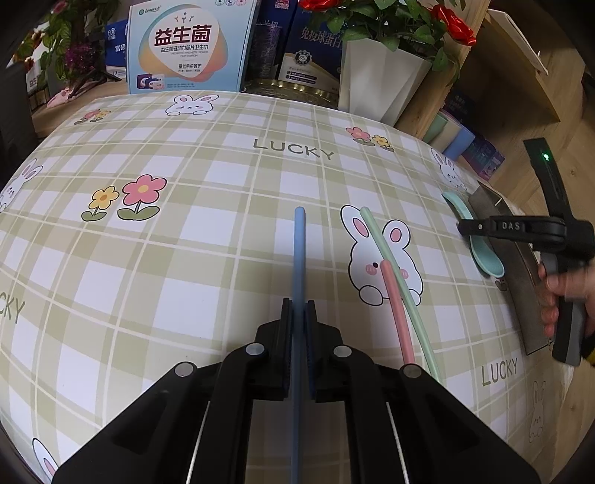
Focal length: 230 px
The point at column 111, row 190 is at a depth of 0.15 m.
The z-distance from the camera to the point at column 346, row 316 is 0.14 m.
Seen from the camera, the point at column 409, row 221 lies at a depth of 0.21 m.
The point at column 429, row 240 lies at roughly 0.20 m from the camera.
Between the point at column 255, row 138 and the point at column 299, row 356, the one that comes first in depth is the point at column 299, row 356.
